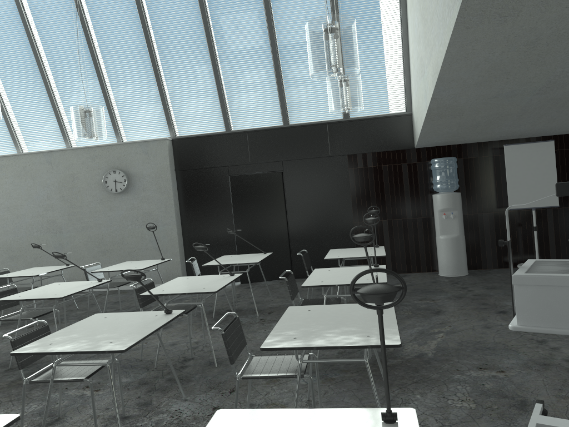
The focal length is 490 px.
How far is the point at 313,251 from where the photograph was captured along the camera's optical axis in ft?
26.8

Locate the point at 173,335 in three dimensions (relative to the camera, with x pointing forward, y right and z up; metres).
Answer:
(5.33, -1.20, -1.32)

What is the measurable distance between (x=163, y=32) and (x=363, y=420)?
747 cm

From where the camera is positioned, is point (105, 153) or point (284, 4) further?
point (105, 153)

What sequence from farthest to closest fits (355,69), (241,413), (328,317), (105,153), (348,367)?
(105,153) > (348,367) > (355,69) > (328,317) > (241,413)

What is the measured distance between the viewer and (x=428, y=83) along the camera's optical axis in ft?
18.4

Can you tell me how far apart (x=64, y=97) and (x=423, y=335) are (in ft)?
23.4

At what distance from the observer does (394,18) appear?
24.1ft

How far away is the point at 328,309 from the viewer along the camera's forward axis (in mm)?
3190

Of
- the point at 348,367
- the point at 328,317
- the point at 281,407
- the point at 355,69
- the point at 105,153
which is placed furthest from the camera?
the point at 105,153

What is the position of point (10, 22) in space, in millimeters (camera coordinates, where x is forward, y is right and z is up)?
(8067, -4480, 3125)

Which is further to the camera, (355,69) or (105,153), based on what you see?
(105,153)

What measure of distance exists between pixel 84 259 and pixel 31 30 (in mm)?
3903

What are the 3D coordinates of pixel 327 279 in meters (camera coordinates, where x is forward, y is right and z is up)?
(4.28, 0.37, -0.57)

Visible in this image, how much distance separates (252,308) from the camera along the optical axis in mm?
6336

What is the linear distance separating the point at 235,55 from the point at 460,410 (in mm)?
6352

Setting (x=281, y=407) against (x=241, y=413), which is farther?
(x=281, y=407)

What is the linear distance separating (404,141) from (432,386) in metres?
5.01

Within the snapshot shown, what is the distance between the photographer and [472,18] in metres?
3.75

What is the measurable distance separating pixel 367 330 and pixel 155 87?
22.0ft

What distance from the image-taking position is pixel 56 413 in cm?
352

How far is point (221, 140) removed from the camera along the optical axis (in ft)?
27.3

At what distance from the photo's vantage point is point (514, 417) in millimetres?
2926
